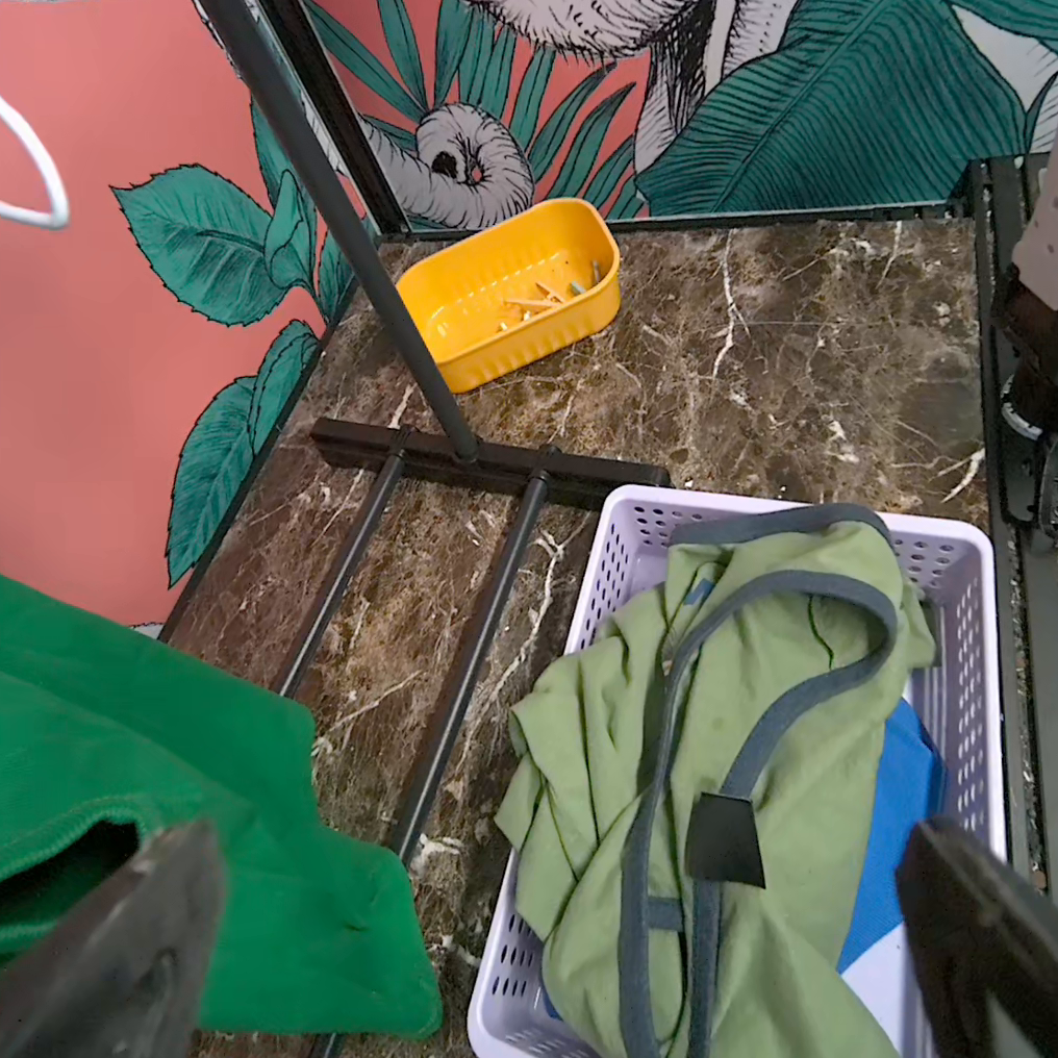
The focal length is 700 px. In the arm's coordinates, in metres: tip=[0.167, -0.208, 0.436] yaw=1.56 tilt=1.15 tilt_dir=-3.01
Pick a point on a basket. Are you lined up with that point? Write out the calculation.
Basket: at (522, 1042)
Where the gripper would land, going straight down: (752, 986)
Error right in the image ≈ -0.131 m
Error up in the image ≈ -0.020 m
Image right, in the arm's axes = (cos(yaw), sin(yaw)) = (cos(1.56), sin(1.56)) = (0.011, 1.000)
Image up, in the arm's axes = (-sin(yaw), cos(yaw)) = (-1.000, 0.011)
Move = error right * image right + error up * image up = -0.131 * (0.011, 1.000) + (-0.020) * (-1.000, 0.011) = (0.019, -0.131) m
New position = tip + move = (0.167, -0.208) + (0.019, -0.131) = (0.186, -0.339) m
Length of the move = sqrt(0.019^2 + (-0.131)^2) = 0.132 m
Lined up (within 0.02 m)? 0.132 >= 0.02, so no
